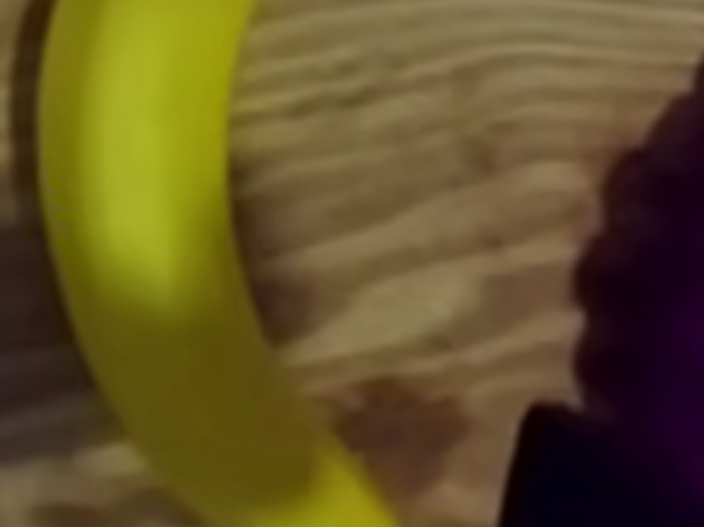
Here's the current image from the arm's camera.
need distance the board @ (460, 125) to the surface at (463, 525)
Answer in meters.
Answer: 0.09
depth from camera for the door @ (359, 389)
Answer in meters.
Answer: No door visible.
